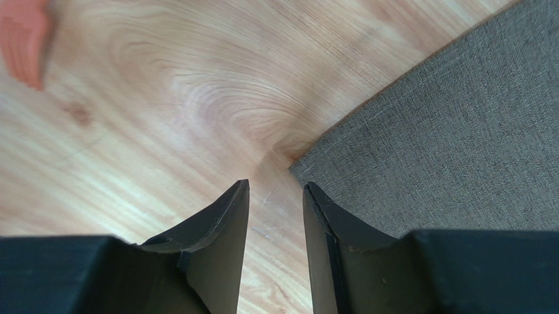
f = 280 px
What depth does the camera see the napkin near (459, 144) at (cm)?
15.8 cm

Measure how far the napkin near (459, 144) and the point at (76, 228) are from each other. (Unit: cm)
24.9 cm

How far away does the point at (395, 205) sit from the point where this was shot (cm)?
17.2 cm

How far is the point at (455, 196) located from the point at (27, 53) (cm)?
25.1 cm

